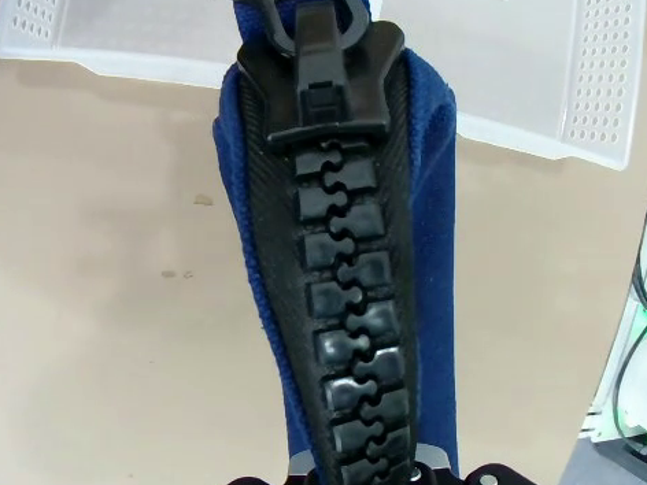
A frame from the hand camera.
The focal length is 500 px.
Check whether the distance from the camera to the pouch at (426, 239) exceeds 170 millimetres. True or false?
False
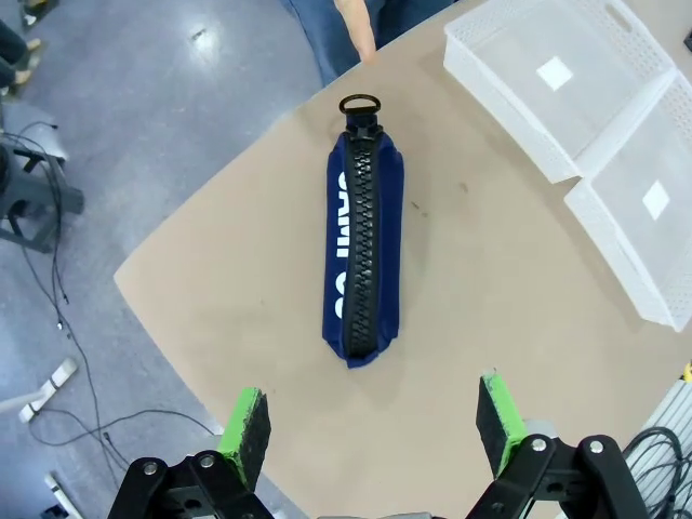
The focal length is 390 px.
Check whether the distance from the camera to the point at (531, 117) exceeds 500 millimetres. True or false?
False
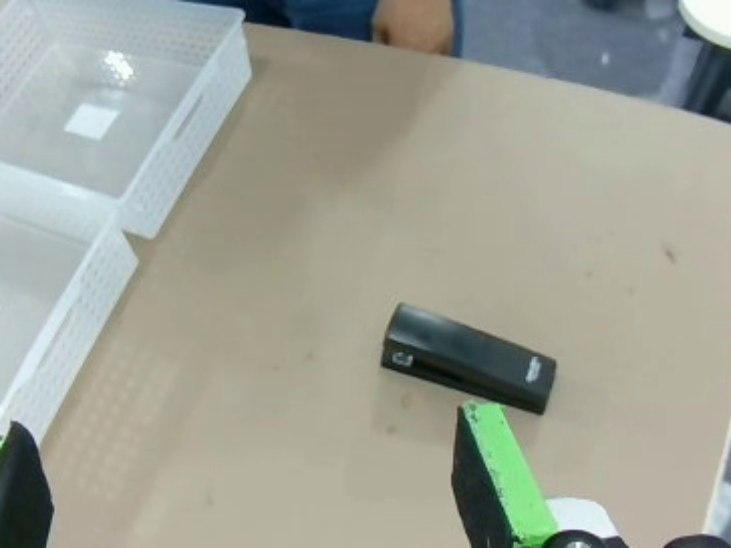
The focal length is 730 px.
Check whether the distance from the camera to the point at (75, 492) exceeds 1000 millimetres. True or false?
False
